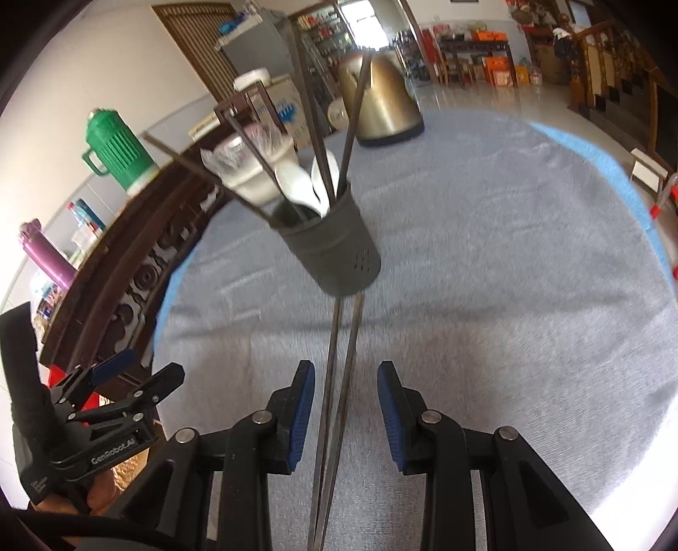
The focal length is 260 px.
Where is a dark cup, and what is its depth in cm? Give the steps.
Pixel: (335, 247)
Endpoints: (297, 257), (366, 227)
Size in pixels = sqrt((366 - 297)^2 + (257 - 227)^2) = 75 px
Real size ≈ 6.8 cm
Depth = focal length * real size / size in pixels = 260 * 6.8 / 75 = 23.6 cm
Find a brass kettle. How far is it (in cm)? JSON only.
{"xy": [389, 119], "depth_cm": 40.5}
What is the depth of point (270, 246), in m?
0.39
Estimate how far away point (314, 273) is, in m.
0.24
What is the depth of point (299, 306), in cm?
28.5
